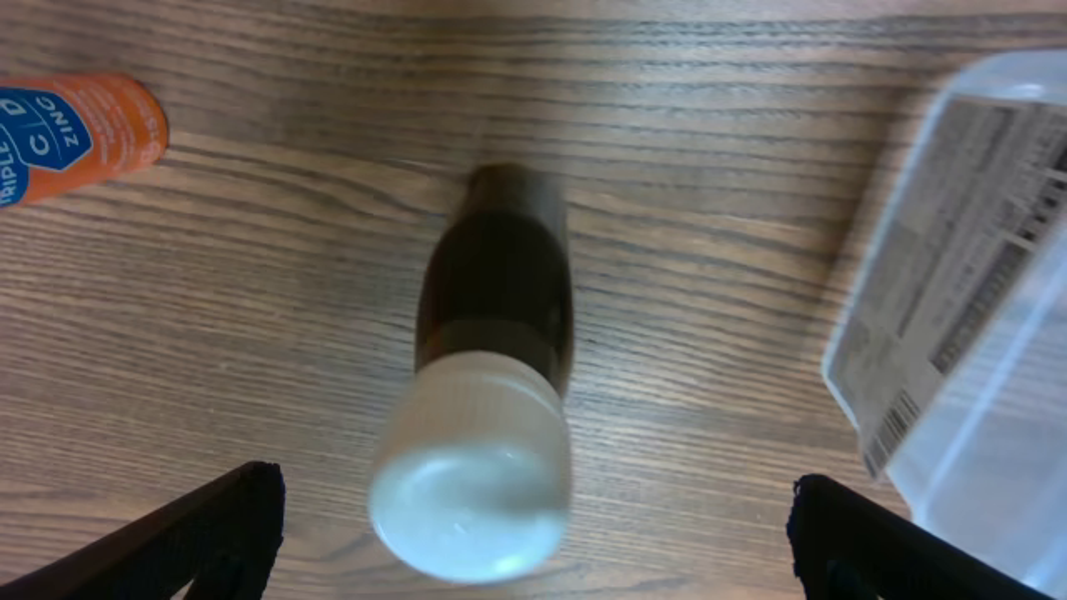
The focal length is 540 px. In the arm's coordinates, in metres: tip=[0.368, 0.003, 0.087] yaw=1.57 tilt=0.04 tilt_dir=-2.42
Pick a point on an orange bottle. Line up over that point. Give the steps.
Orange bottle: pixel (84, 122)
Spot straight below the gripper: (530, 492)
Error right in the picture ≈ -0.114 m
Error up in the picture ≈ 0.054 m
Picture right, in the arm's axes = (cos(yaw), sin(yaw)) = (cos(1.57), sin(1.57)) = (0.001, 1.000)
Picture up, in the arm's axes = (-sin(yaw), cos(yaw)) = (-1.000, 0.001)
Move = error right * picture right + error up * picture up = -0.114 * (0.001, 1.000) + 0.054 * (-1.000, 0.001) = (-0.054, -0.114) m
Goal = tip + move = (0.368, 0.003) + (-0.054, -0.114) = (0.314, -0.111) m
Length of the move = sqrt((-0.054)^2 + (-0.114)^2) = 0.126 m
Lined up before moving (within 0.02 m)? 0.126 >= 0.02, so no
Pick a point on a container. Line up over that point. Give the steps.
Container: pixel (946, 350)
Spot straight below the gripper: (530, 492)
Error right in the picture ≈ 0.093 m
Error up in the picture ≈ 0.011 m
Picture right, in the arm's axes = (cos(yaw), sin(yaw)) = (cos(1.57), sin(1.57)) = (0.001, 1.000)
Picture up, in the arm's axes = (-sin(yaw), cos(yaw)) = (-1.000, 0.001)
Move = error right * picture right + error up * picture up = 0.093 * (0.001, 1.000) + 0.011 * (-1.000, 0.001) = (-0.011, 0.093) m
Goal = tip + move = (0.368, 0.003) + (-0.011, 0.093) = (0.357, 0.096) m
Length of the move = sqrt((-0.011)^2 + 0.093^2) = 0.094 m
Lined up before moving (within 0.02 m)? 0.094 >= 0.02, so no
